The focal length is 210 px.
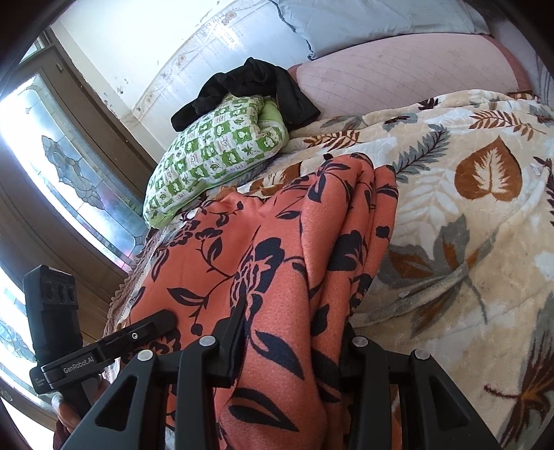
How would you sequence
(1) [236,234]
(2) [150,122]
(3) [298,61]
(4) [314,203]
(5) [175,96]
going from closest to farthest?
(4) [314,203], (1) [236,234], (3) [298,61], (5) [175,96], (2) [150,122]

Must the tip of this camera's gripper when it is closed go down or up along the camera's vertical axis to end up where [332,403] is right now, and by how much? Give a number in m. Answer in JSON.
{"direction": "down", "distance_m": 0.024}

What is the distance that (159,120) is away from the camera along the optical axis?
88.3 centimetres

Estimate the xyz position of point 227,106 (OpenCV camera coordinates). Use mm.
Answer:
(-141, -363, 465)

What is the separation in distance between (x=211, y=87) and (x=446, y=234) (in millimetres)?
690

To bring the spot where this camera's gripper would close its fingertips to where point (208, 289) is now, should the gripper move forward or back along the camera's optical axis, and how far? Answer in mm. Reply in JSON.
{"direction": "forward", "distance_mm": 42}

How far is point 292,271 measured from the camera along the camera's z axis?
3.29 inches

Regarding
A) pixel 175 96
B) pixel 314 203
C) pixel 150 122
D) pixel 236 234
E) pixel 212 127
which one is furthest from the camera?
pixel 150 122

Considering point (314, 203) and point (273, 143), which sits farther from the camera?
point (273, 143)

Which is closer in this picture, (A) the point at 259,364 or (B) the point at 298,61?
(A) the point at 259,364

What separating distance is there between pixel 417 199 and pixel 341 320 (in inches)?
9.02

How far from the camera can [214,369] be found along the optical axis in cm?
6.9

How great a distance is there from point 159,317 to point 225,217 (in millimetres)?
135

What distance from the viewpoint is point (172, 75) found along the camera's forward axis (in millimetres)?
660

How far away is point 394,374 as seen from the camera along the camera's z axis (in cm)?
6.4

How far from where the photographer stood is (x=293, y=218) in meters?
0.11

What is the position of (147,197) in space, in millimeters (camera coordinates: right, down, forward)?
(-421, -147, 564)

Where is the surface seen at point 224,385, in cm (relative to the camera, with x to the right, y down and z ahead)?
(-2.2, 5.5, 6.8)

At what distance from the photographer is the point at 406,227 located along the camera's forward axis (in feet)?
0.71

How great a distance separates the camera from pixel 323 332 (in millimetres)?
77

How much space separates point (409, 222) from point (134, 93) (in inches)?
53.64

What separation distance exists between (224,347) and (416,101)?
0.56 metres

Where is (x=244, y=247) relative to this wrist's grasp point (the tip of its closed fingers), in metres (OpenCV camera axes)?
(-0.034, -0.033, 0.064)

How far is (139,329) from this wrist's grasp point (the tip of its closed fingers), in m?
0.12

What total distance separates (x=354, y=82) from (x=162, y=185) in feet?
1.86

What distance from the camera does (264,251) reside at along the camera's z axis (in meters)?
0.11

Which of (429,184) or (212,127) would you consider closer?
(429,184)
